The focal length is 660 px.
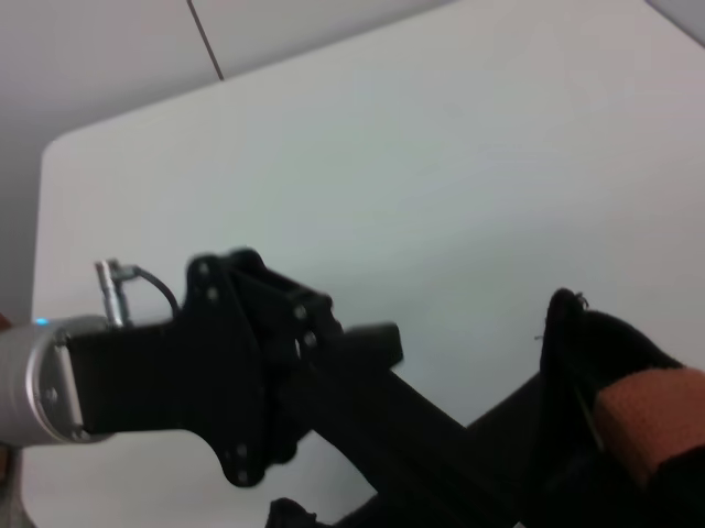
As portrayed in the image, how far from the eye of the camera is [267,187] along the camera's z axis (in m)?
0.578

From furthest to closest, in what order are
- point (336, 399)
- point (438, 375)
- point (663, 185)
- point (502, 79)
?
1. point (502, 79)
2. point (663, 185)
3. point (438, 375)
4. point (336, 399)

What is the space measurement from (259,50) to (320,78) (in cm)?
7.7

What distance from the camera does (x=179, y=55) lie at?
675 millimetres

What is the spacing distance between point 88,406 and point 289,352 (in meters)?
0.100

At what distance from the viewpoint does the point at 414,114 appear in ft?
1.970

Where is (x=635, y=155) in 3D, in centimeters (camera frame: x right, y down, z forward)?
(20.9, -8.4, 51.2)

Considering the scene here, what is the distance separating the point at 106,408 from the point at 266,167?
1.222 feet

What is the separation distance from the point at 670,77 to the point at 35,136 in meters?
0.613

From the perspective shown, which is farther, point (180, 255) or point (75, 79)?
point (75, 79)

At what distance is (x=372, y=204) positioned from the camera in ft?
1.761

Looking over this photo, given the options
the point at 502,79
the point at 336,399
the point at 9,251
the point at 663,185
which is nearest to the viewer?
the point at 336,399

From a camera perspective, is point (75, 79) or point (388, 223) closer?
point (388, 223)

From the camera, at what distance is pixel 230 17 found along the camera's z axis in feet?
2.169

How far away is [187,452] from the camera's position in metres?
0.421

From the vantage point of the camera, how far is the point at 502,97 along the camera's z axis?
0.592m

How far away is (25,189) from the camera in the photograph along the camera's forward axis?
744 mm

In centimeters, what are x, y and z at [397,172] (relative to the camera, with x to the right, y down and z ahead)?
(3.1, -7.8, 55.5)

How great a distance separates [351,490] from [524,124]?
1.103 feet

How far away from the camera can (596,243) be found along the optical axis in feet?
1.529

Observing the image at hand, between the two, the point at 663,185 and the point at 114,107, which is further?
the point at 114,107

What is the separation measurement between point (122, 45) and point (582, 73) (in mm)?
432

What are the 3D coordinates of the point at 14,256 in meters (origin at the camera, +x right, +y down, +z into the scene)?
(-0.415, -0.011, 0.810)
